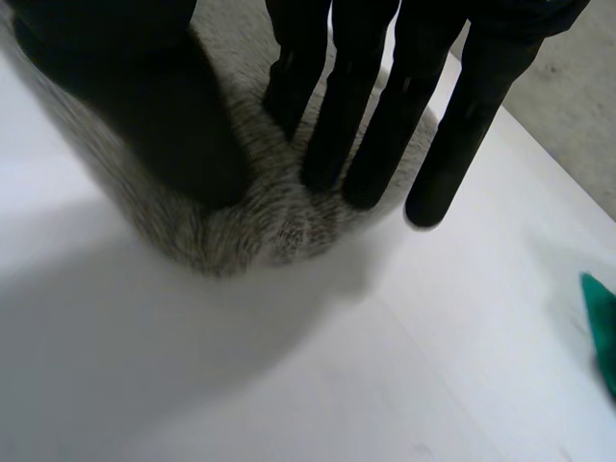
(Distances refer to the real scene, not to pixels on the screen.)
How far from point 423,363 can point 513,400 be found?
0.057 metres

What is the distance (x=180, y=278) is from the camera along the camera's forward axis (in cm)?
12.8

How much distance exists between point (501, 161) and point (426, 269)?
255 millimetres

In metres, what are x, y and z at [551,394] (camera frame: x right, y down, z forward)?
(0.132, 0.089, 0.201)

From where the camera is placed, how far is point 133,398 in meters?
0.101

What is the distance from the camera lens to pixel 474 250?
0.248m

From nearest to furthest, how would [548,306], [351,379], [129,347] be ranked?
[129,347], [351,379], [548,306]

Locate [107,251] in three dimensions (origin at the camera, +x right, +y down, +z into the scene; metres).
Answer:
(-0.063, 0.008, 0.120)

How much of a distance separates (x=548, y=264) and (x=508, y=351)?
0.444 feet

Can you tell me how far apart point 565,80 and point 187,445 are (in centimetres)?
65.6

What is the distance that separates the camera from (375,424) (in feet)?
0.441

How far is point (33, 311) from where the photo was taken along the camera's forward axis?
0.102m

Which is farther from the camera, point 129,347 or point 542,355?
point 542,355

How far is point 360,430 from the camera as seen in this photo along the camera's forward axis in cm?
13.0

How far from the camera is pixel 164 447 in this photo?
0.324ft

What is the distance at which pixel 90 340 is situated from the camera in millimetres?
104

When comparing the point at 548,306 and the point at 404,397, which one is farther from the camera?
the point at 548,306

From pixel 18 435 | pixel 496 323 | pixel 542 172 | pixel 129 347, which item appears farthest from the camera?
pixel 542 172

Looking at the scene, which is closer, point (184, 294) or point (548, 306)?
point (184, 294)

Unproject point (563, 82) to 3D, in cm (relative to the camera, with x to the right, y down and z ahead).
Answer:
(37.3, -21.0, 54.1)

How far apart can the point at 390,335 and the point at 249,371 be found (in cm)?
6.8

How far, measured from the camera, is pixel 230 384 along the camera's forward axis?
117mm

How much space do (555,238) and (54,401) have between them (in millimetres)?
390
